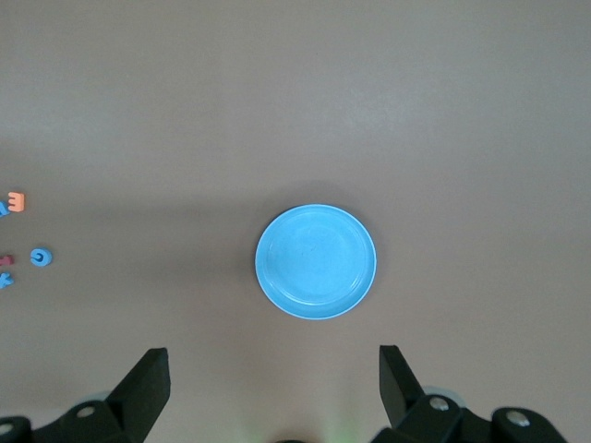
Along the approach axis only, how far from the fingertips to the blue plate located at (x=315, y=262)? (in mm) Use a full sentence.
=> The axial distance from the jaws to the blue plate located at (x=315, y=262) is 432 millimeters.
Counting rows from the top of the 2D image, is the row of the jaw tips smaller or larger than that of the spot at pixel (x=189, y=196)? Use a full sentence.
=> The row number is larger for the jaw tips.
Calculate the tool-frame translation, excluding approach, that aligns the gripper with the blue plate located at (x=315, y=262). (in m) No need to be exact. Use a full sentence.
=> To line the gripper up with the blue plate located at (x=315, y=262) in its own frame, it should move 0.04 meters to the right and 0.06 meters down.
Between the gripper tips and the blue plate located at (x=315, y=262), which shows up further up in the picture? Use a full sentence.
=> The blue plate located at (x=315, y=262) is further up in the picture.
